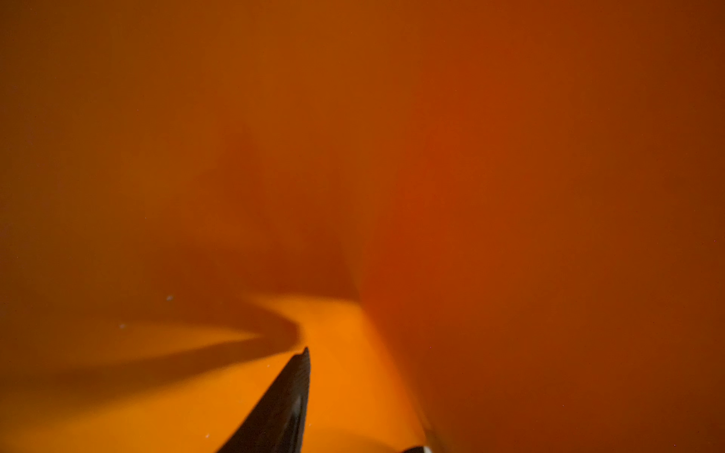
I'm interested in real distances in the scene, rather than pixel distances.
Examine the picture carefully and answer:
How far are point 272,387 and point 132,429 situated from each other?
0.067m

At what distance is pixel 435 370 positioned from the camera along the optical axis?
0.382 ft

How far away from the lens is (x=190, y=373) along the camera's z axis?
10.0 centimetres

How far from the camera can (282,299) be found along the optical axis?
113 mm

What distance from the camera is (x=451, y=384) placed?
0.078 meters

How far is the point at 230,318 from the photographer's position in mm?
104

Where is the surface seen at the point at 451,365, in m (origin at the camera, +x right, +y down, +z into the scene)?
(0.035, 0.055, 0.105)

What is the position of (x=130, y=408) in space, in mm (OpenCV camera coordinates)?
(-86, 63, 92)

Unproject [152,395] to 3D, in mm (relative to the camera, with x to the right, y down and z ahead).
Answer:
(-80, 60, 95)

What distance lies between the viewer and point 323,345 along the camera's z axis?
0.125 metres

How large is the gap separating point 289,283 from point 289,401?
48 mm

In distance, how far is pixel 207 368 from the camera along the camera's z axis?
10.2 cm

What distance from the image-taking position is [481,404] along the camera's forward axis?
9.5 centimetres

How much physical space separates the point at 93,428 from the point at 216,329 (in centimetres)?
4.5

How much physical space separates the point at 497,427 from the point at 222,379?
0.108 meters

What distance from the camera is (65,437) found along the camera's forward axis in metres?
0.085

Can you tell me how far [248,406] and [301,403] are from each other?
0.137ft
